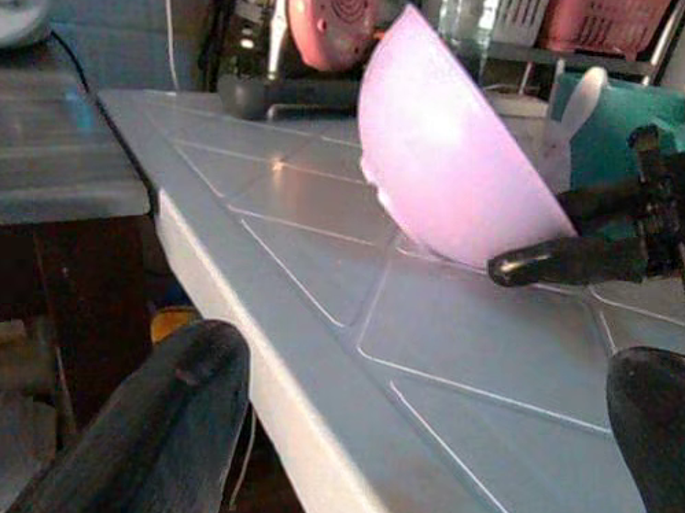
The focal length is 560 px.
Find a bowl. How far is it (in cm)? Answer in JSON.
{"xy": [456, 181], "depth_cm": 23.4}
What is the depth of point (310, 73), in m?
0.643
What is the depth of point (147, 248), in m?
0.362
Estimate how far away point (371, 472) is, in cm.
16.5
